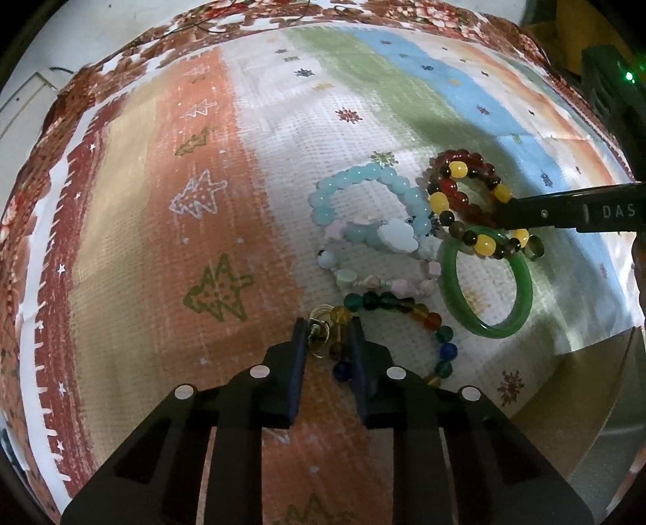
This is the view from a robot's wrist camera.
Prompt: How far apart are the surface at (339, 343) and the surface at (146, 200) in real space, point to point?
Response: 17.2 centimeters

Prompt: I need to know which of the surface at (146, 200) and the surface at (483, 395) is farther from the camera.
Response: the surface at (146, 200)

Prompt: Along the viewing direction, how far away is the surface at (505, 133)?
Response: 20.0 centimeters

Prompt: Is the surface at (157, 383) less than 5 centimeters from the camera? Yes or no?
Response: no

